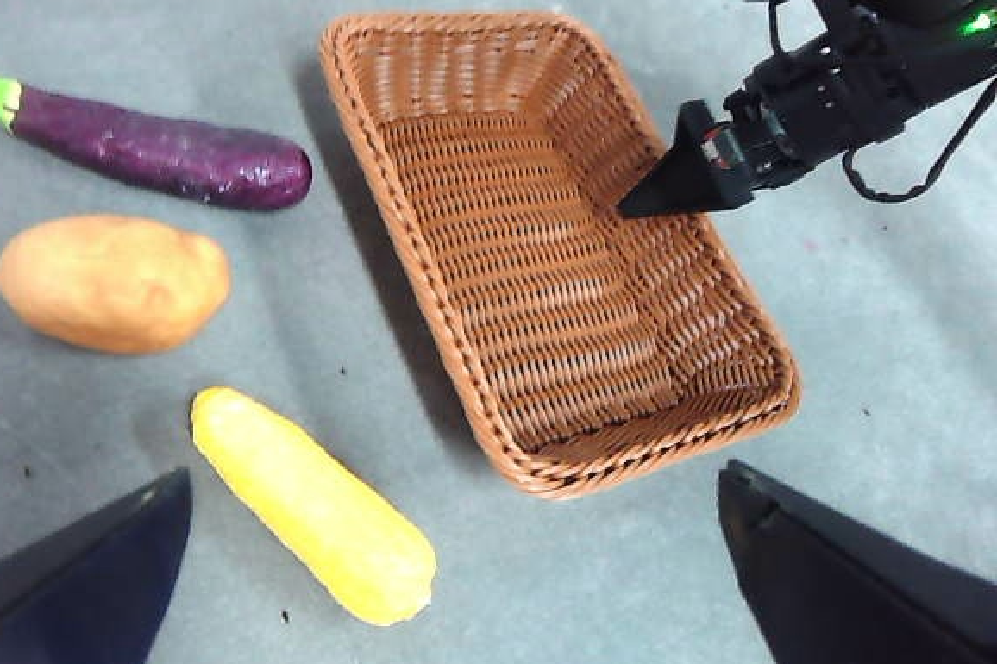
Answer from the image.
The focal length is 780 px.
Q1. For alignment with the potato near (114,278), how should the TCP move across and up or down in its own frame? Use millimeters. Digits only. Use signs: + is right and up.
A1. (-142, -21)

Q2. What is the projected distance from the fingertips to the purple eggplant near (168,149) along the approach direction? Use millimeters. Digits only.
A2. 288

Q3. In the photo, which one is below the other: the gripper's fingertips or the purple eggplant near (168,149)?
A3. the gripper's fingertips

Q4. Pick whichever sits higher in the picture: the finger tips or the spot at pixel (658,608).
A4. the finger tips

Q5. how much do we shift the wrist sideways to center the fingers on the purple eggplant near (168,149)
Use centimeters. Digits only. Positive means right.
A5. -15

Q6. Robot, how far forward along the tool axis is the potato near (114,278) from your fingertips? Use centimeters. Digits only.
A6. 20

